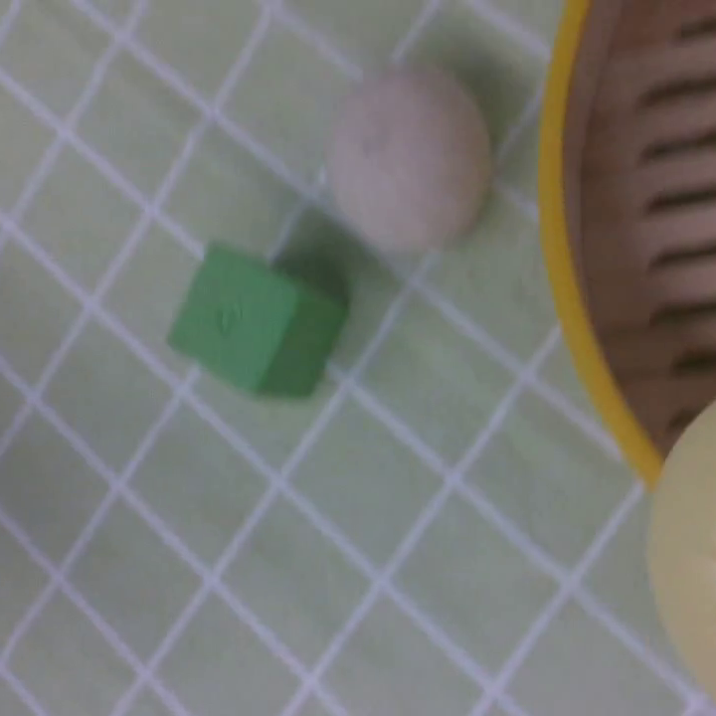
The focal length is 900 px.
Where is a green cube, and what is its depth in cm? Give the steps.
Location: (260, 321)
Edges: (186, 296), (326, 359)
Apparent span = sqrt((326 - 186)^2 + (359 - 296)^2) = 154 px
Real span: about 5.0 cm
Distance from the camera = focal length * real span / apparent span = 900 * 5.0 / 154 = 29.2 cm
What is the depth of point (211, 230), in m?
0.33
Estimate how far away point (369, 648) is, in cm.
30.1
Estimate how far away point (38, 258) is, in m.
0.36
